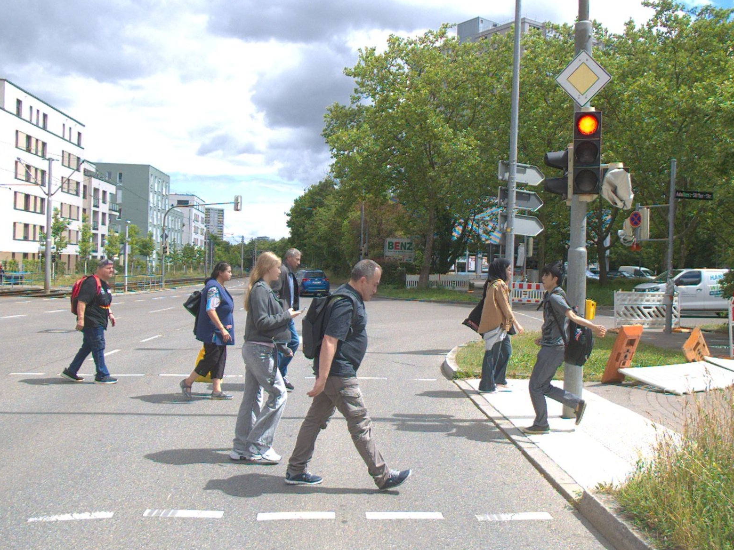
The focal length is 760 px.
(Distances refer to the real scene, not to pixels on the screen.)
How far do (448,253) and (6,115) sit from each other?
45.4 m

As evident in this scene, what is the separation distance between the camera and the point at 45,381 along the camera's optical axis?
33.2 ft

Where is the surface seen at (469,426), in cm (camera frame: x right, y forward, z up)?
(104, 765, -146)

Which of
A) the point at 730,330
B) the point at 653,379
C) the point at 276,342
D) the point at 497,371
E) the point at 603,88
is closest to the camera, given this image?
the point at 276,342

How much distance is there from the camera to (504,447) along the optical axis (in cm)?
682

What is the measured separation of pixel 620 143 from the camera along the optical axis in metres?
33.5

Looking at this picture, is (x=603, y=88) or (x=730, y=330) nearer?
(x=603, y=88)

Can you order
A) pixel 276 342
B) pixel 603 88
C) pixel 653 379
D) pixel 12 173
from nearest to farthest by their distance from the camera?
pixel 276 342 < pixel 603 88 < pixel 653 379 < pixel 12 173

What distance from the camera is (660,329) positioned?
2183 cm

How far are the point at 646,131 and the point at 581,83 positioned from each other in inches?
1314

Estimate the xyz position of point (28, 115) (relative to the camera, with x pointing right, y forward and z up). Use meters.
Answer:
(-34.28, 77.06, 15.46)

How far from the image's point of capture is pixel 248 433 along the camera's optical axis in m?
6.13

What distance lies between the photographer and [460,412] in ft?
27.6

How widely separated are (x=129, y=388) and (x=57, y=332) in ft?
31.7

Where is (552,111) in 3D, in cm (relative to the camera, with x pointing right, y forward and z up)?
(920, 3758, 772)

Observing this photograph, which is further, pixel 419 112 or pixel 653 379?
pixel 419 112

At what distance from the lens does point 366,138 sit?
42.2m

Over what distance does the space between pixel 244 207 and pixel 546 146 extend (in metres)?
20.9

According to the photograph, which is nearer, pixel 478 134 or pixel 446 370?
pixel 446 370

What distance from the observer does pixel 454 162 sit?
134 ft

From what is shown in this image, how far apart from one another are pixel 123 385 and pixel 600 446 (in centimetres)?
620

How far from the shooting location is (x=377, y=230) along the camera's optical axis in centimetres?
5970

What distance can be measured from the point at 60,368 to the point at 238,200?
138ft
